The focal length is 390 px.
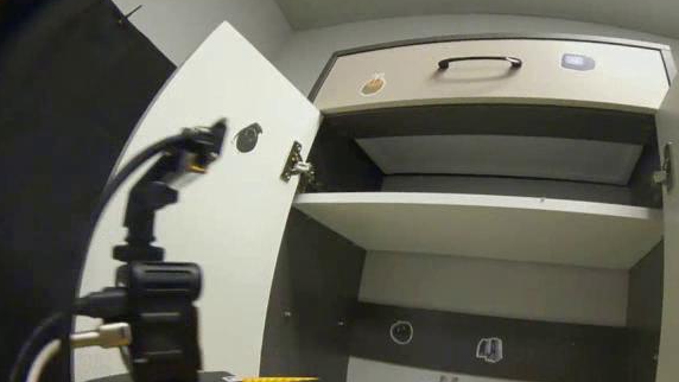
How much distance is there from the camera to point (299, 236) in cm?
56.1

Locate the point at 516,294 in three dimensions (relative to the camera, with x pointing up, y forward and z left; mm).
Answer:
(-187, 539, -282)

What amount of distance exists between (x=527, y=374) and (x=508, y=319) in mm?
108

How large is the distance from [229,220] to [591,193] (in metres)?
0.599

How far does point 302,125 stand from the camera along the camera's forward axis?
0.556 meters

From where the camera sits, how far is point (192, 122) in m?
0.395

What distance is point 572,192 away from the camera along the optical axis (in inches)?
23.76

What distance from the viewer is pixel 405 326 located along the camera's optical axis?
613 mm

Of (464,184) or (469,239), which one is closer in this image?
(469,239)

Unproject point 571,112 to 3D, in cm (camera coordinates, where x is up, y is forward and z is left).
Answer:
(13.3, 42.0, -28.0)

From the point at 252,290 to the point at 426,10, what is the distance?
2024mm

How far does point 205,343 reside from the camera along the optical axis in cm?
39.3

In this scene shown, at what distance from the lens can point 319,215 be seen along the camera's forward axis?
0.575 meters

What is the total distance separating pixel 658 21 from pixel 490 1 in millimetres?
878

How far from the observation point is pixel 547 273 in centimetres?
52.9

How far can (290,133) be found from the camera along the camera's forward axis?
533mm

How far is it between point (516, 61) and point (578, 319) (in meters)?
0.463

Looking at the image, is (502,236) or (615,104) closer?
(615,104)

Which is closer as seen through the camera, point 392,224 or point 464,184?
point 392,224

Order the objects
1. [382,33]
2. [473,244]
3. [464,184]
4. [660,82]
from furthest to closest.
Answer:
[382,33] → [464,184] → [473,244] → [660,82]

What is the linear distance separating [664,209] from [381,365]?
21.17 inches

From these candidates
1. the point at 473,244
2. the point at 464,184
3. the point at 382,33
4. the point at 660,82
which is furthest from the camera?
the point at 382,33

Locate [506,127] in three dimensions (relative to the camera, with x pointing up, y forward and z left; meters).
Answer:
(0.112, 0.507, -0.227)
